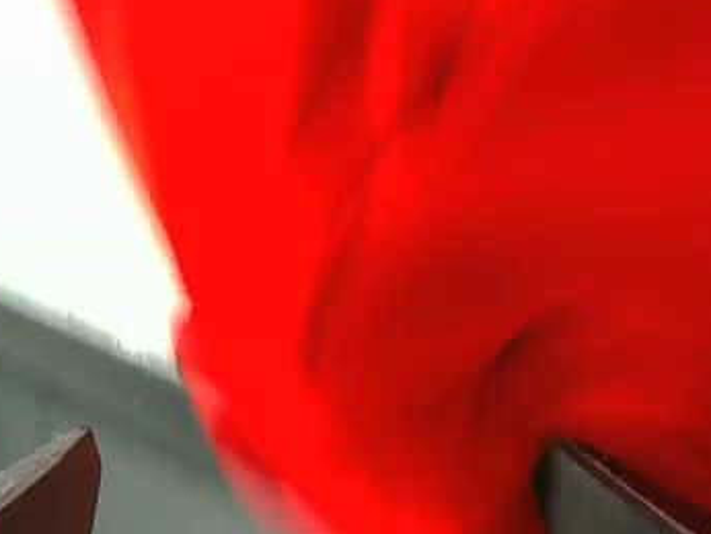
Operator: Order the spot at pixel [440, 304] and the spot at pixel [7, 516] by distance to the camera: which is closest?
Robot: the spot at pixel [7, 516]
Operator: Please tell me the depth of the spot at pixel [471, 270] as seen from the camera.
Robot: 0.136 m
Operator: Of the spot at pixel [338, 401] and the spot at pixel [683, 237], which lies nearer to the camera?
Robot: the spot at pixel [683, 237]
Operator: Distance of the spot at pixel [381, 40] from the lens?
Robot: 0.133 m
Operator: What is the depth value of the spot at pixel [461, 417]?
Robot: 0.143 m
